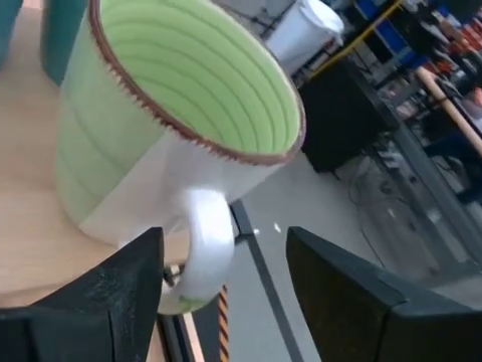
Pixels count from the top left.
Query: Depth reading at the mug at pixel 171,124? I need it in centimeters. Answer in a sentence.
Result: The mug at pixel 171,124 is at a depth of 9.6 centimeters.
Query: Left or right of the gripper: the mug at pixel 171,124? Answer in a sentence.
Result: To center on the mug at pixel 171,124, the arm must translate left.
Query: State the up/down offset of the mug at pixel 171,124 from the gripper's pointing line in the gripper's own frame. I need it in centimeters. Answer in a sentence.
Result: In the wrist camera image, the vertical offset of the mug at pixel 171,124 from the gripper's pointing line is 3.8 centimeters up.
